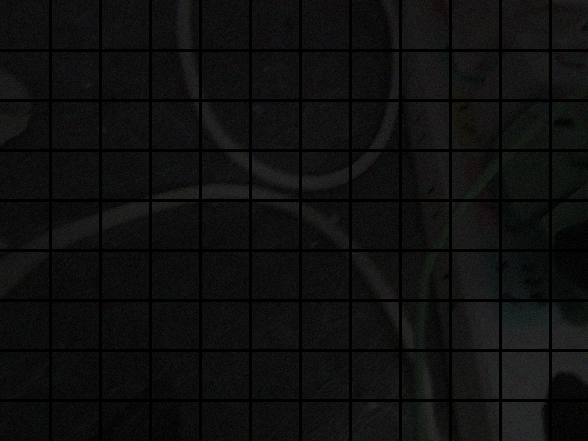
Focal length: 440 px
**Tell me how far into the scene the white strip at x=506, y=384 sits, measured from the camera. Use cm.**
17

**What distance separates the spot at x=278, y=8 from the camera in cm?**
27

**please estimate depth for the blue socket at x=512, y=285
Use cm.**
19

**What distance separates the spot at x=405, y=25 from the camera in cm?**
25

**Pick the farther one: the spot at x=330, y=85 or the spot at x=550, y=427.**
spot at x=330, y=85

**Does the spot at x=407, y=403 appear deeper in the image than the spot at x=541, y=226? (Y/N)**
Y

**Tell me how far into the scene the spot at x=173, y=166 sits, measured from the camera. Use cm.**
22

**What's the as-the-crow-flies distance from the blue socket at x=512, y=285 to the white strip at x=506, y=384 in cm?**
4

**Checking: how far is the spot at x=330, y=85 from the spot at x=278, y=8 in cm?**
6

